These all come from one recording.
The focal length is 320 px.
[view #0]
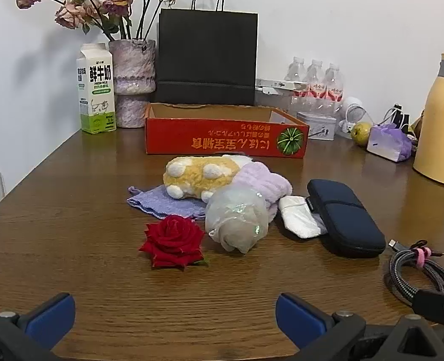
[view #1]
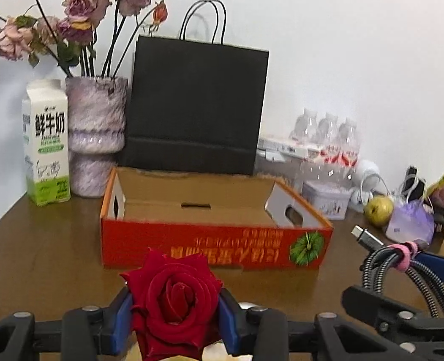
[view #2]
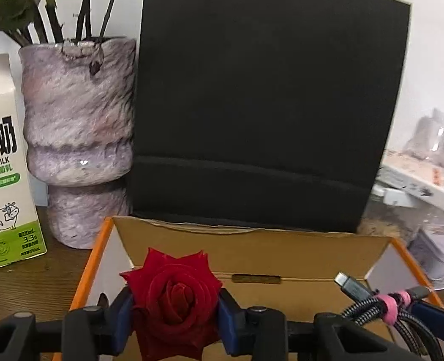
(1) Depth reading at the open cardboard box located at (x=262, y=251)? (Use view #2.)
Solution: It's about 331 mm away.
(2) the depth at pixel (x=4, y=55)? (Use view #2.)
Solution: Maybe 251 mm.
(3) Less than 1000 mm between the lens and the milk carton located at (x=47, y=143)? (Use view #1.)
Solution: yes
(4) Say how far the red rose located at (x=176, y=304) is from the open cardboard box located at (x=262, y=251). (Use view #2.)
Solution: My estimate is 215 mm.
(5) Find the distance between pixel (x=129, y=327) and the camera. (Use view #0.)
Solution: Approximately 207 mm.
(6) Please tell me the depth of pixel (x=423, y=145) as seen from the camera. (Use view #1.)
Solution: Around 853 mm.
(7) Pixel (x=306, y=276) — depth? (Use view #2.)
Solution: Maybe 354 mm.
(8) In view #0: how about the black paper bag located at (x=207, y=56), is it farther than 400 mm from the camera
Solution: yes
